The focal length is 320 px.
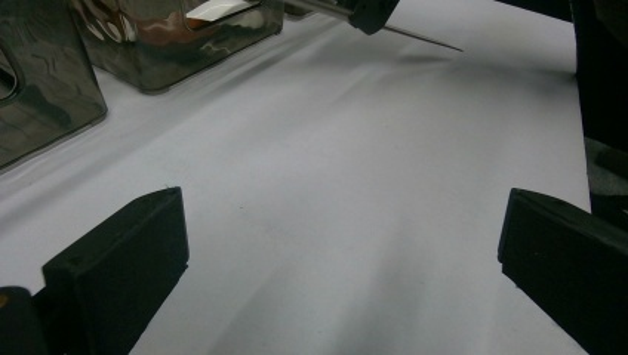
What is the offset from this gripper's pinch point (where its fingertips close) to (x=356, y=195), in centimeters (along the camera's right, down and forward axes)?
(1.3, 0.2, 5.9)

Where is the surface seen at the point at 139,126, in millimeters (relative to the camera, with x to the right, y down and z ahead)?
(-100, -29, 184)

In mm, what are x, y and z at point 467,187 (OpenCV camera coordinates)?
(91, 6, 190)

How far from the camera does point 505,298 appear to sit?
0.14 m

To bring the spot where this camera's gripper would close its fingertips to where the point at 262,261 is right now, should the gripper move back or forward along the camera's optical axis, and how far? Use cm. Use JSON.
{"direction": "forward", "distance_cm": 2.6}

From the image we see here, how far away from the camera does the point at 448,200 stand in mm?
180

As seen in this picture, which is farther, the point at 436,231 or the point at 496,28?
the point at 496,28

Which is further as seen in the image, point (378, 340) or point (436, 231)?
point (436, 231)

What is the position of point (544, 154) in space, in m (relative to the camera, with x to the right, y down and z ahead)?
(0.161, -0.016, 0.224)

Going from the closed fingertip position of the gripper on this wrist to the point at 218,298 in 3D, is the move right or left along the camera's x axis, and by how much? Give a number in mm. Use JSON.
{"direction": "left", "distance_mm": 47}

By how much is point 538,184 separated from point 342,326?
0.16m

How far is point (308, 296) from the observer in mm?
132

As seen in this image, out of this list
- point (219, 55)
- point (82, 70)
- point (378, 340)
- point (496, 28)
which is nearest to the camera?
point (378, 340)

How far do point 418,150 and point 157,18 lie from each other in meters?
0.17

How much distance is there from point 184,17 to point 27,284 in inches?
6.27

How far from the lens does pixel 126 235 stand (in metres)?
0.06

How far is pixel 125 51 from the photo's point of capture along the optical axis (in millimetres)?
187

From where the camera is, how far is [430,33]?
0.35 m

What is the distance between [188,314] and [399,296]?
8.5 cm

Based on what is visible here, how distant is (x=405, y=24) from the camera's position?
0.35m

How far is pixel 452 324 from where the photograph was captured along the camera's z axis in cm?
13.2

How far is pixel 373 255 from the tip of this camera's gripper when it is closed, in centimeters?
4.9

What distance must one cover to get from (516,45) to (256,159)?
13.56 inches

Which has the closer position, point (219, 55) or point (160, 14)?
point (160, 14)

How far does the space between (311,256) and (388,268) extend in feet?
0.12

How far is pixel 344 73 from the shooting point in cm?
25.8

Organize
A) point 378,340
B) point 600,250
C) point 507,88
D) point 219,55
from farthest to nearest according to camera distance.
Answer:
point 507,88, point 219,55, point 378,340, point 600,250
